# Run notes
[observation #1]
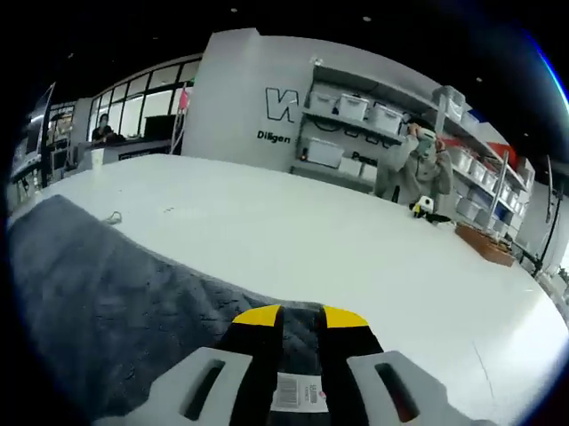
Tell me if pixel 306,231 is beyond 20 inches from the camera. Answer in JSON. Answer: {"result": false}
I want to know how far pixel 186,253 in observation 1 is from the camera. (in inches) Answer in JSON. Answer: {"result_in": 7.8}
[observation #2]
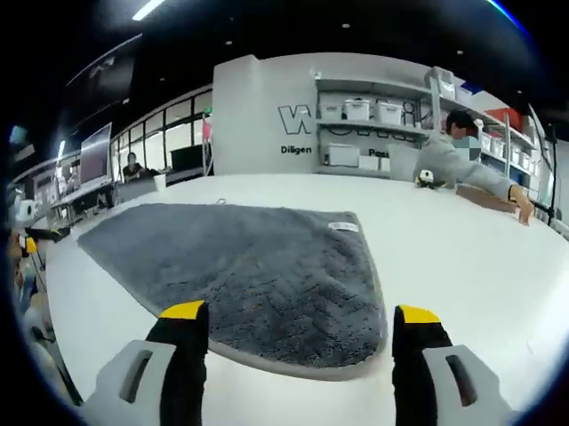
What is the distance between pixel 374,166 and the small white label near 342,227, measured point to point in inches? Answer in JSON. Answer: {"result_in": 82.9}
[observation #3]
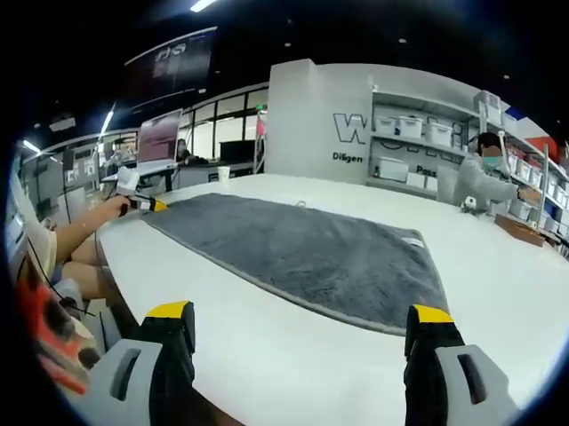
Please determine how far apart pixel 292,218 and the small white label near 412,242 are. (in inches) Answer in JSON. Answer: {"result_in": 11.1}
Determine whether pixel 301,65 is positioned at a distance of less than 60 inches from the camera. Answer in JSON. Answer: {"result": false}
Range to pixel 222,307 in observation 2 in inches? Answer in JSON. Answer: {"result_in": 5.9}
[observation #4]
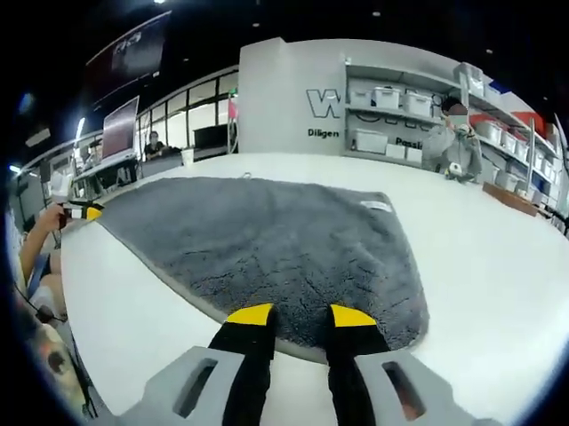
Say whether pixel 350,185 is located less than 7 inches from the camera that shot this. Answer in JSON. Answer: {"result": false}
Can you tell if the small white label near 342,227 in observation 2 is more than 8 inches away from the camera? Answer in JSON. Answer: {"result": true}
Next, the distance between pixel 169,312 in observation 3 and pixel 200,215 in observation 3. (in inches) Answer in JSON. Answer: {"result_in": 16.1}
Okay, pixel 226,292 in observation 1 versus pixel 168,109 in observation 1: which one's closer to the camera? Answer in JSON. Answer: {"result": "pixel 226,292 in observation 1"}
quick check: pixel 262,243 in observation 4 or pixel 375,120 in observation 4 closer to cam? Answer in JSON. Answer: {"result": "pixel 262,243 in observation 4"}
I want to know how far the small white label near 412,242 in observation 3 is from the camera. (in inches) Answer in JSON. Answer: {"result_in": 13.7}
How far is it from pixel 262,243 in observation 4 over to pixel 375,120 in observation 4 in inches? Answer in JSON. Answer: {"result_in": 106.8}
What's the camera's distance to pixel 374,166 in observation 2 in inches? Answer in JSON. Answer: {"result_in": 82.6}
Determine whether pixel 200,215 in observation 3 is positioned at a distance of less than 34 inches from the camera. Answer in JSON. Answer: {"result": true}
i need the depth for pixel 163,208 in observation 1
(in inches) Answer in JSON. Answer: {"result_in": 11.2}
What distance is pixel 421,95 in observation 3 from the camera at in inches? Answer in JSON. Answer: {"result_in": 71.5}
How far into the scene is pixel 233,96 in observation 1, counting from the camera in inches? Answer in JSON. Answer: {"result_in": 81.5}
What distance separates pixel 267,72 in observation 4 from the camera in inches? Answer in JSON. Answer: {"result_in": 87.1}
